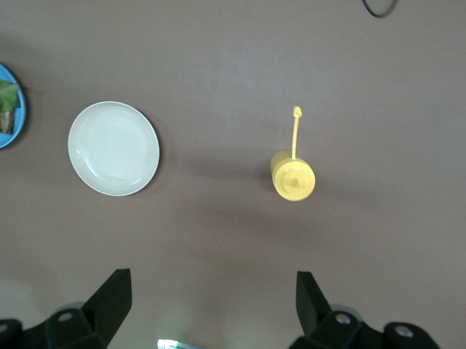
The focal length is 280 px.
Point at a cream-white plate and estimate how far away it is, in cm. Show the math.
Location: (113, 149)
Endpoints: (113, 102), (113, 195)
Apparent size = 195 − 102 = 93 px
Physical size ≈ 19.8 cm
Depth = focal length × physical size / apparent size = 280 × 19.8 / 93 = 59.6 cm
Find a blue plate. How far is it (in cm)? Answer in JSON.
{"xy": [18, 123], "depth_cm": 61.0}
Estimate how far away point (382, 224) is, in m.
0.592
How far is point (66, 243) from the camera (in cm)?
66.4
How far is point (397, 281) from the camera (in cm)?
61.3
